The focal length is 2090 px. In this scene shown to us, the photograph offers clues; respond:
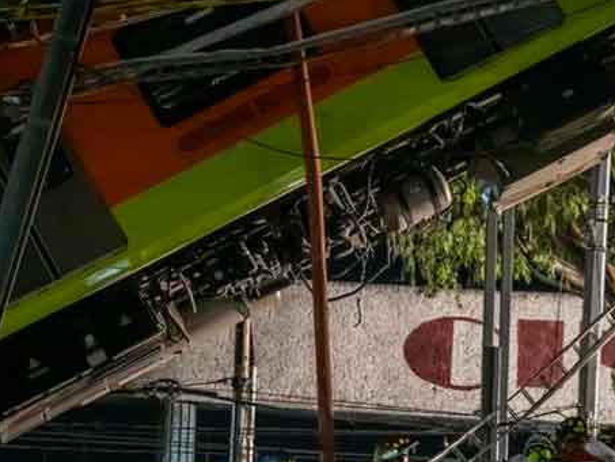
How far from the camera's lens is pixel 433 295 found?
22.5 m

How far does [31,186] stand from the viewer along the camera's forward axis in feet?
26.1

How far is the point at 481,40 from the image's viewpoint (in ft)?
33.6

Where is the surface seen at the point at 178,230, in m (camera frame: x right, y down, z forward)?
(-0.64, 0.00, 10.43)

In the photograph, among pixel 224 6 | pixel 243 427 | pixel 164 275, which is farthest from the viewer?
pixel 243 427

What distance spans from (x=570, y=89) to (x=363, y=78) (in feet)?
3.64

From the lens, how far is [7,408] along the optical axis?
39.0 feet

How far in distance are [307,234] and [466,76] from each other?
173 cm

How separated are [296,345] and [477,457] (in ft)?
25.1

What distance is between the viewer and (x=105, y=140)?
1047 centimetres

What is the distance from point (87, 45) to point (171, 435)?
50.5 feet

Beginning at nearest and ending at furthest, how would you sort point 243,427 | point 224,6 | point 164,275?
point 224,6, point 164,275, point 243,427

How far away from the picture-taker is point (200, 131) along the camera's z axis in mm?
10445

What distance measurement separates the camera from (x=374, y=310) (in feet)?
75.5

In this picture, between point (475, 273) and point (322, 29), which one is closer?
point (322, 29)

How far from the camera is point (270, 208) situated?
1128cm

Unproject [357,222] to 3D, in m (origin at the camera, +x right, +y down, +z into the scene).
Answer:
(0.28, -0.05, 11.55)

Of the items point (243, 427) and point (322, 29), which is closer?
point (322, 29)

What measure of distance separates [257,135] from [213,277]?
1.75 meters

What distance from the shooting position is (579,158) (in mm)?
11389

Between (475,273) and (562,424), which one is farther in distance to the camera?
(475,273)

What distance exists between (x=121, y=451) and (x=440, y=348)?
6516mm

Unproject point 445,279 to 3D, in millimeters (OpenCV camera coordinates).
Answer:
(1467, 511, 22273)
